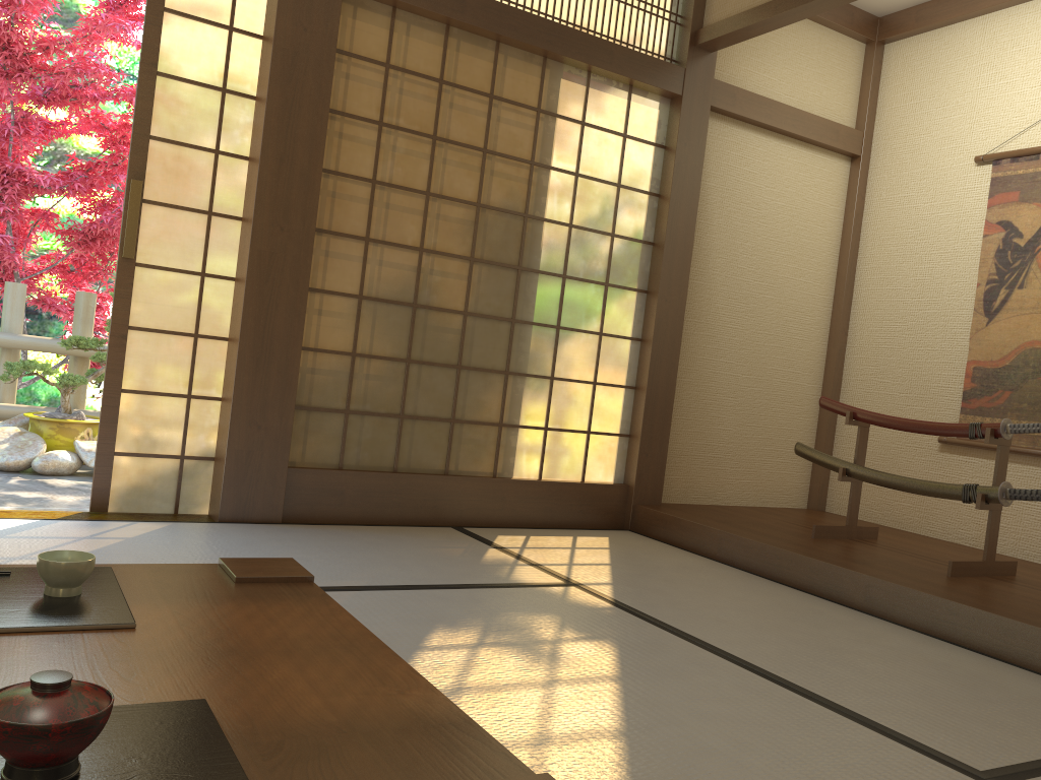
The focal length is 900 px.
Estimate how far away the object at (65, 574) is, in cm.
125.9
